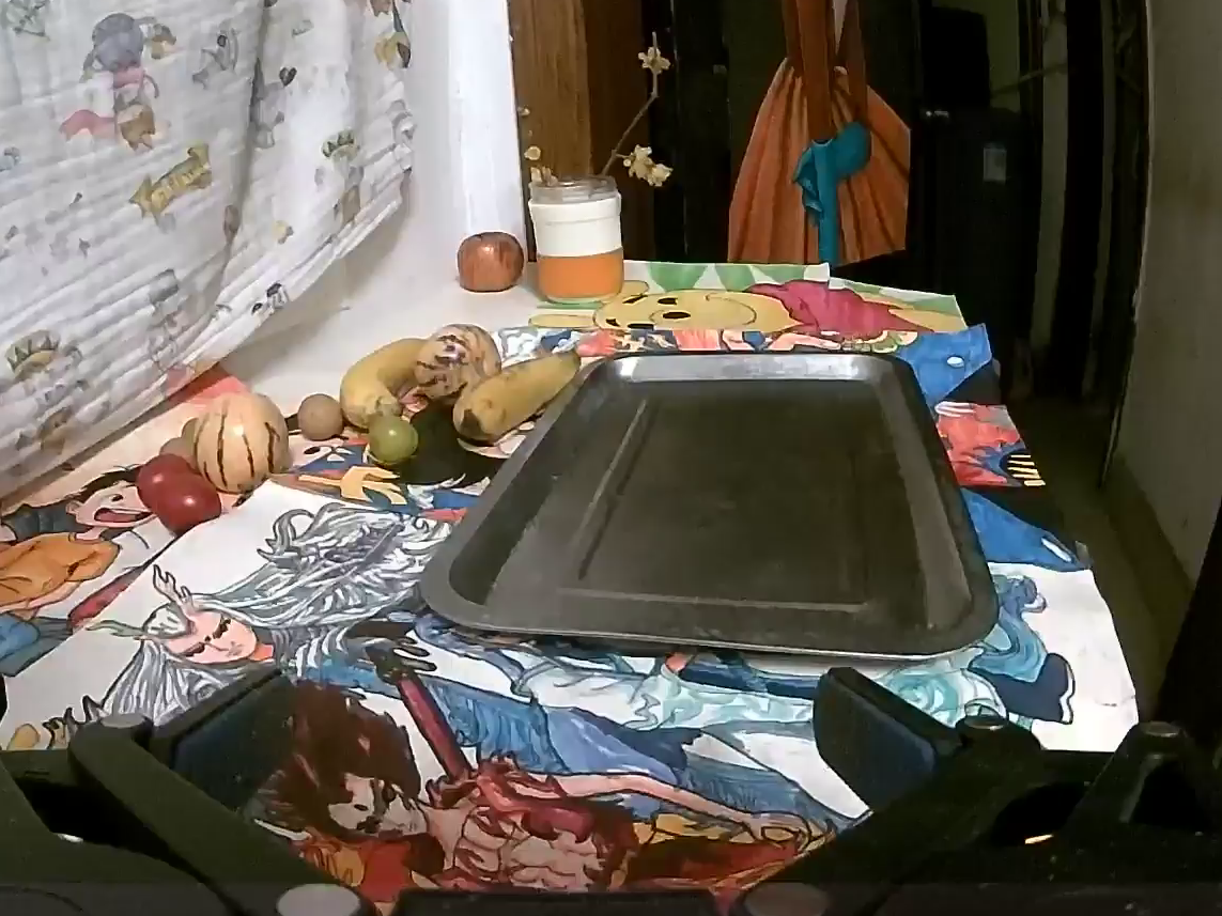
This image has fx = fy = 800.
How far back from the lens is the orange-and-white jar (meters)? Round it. About 0.68 metres.
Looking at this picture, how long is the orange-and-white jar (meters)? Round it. About 0.11 metres.
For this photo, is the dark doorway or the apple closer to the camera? The apple.
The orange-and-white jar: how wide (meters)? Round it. About 0.08 metres.
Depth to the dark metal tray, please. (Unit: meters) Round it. About 0.36 metres.
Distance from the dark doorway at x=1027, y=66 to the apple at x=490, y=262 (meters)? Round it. About 2.19 metres.
